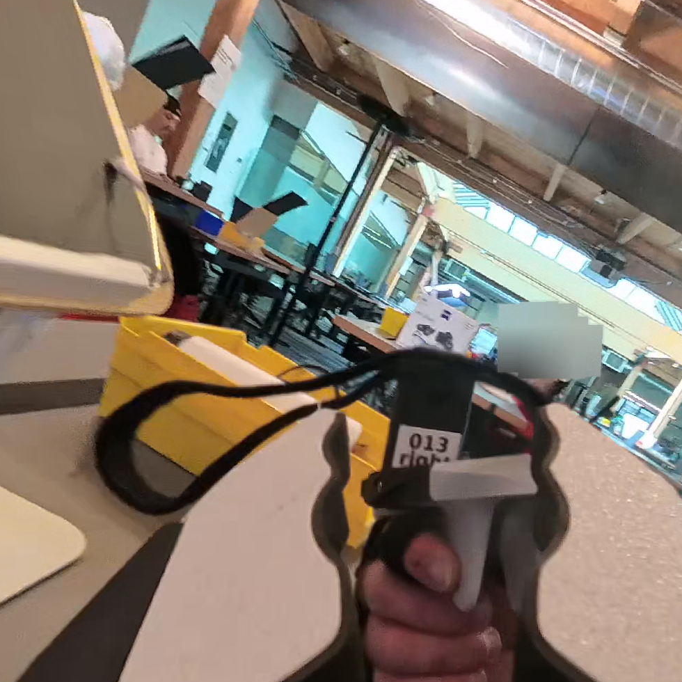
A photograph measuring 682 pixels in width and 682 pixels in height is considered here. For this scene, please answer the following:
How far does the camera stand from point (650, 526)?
78 mm

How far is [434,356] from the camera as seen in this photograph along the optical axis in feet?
1.058

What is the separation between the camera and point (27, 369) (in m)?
0.616

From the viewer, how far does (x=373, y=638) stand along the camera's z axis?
0.749 ft

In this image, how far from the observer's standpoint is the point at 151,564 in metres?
0.084

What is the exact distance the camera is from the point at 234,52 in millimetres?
4815

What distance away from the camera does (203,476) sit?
48.7 centimetres

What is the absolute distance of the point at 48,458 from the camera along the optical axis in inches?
18.44
